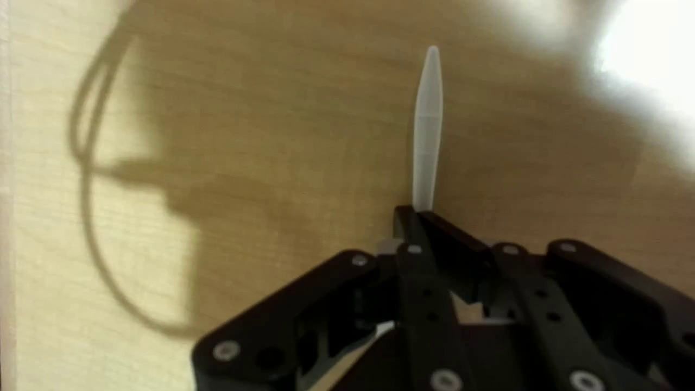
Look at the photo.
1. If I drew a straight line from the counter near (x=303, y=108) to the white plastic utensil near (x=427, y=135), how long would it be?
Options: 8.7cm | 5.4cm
5.4cm
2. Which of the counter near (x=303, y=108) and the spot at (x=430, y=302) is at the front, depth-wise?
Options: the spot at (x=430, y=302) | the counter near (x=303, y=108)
the spot at (x=430, y=302)
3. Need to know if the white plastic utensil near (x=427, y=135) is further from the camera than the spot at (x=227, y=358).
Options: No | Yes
Yes
